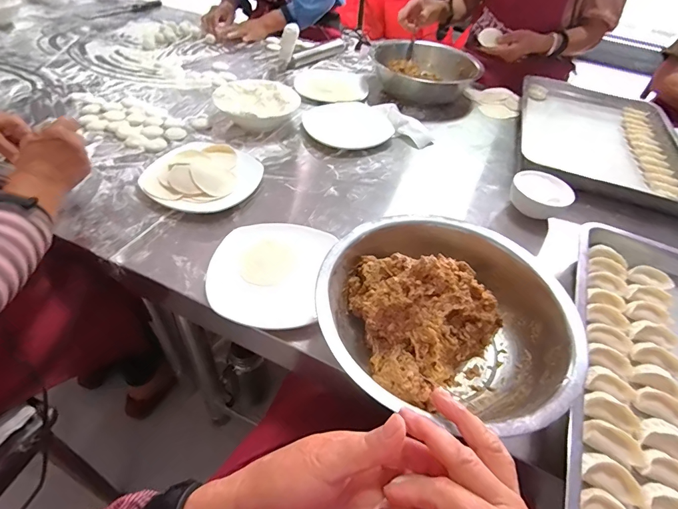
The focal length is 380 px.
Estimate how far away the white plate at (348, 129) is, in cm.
82.5
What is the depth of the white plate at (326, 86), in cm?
94.2
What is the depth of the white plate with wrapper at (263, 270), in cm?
52.2
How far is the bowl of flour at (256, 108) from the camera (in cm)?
78.8
